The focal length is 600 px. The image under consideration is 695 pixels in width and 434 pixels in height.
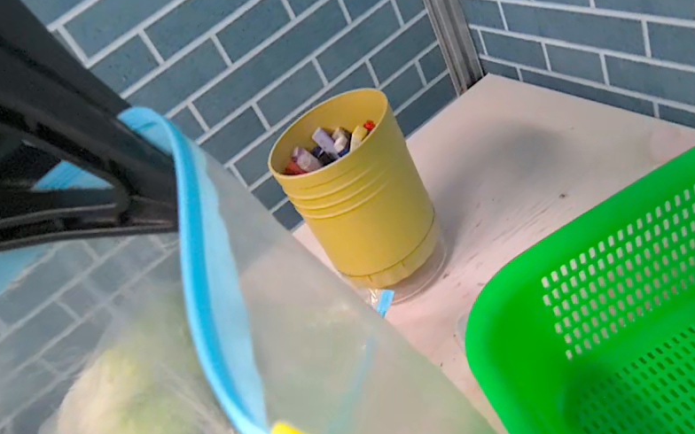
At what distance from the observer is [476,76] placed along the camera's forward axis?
0.865 metres

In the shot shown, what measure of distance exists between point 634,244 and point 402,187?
0.202m

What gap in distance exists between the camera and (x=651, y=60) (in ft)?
1.906

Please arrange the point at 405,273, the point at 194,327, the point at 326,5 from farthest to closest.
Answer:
1. the point at 326,5
2. the point at 405,273
3. the point at 194,327

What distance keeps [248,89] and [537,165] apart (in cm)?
35.4

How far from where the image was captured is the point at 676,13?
529mm

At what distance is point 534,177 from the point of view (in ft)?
2.029

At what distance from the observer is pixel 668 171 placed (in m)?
0.389

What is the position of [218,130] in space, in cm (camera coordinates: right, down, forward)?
(-15.0, -9.0, 76.0)

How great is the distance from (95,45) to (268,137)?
208 mm

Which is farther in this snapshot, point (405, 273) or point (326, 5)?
point (326, 5)

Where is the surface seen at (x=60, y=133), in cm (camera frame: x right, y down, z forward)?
(-5.7, -1.5, 13.1)

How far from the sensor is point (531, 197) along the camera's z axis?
59.8cm

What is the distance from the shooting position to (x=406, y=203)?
0.530 metres

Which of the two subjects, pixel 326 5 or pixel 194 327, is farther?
pixel 326 5

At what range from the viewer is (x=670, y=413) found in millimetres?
361

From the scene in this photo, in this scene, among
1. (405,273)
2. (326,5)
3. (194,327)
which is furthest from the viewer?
(326,5)

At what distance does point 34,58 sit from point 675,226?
391 millimetres

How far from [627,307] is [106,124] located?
37.8cm

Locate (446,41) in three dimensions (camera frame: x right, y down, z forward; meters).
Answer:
(0.139, -0.215, 0.843)

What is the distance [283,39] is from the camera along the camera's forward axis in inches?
30.06

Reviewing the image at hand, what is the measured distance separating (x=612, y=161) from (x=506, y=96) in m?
0.202
